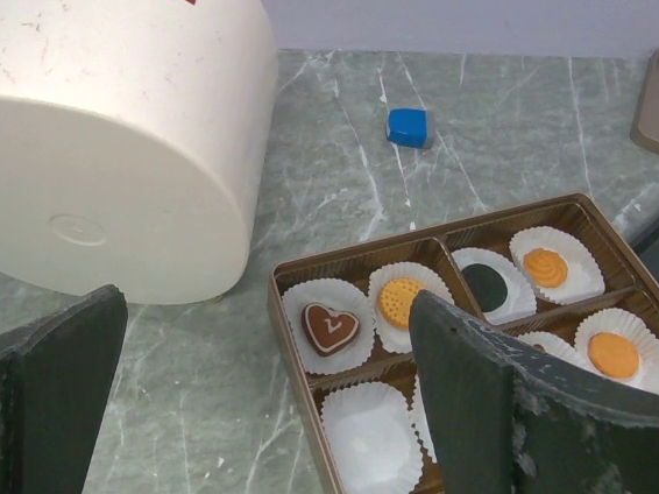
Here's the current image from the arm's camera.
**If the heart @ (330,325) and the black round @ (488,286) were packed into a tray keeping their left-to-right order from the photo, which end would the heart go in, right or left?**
Left.

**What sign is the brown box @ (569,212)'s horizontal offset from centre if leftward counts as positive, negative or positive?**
Negative.

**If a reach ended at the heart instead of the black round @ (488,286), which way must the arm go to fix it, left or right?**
Right.

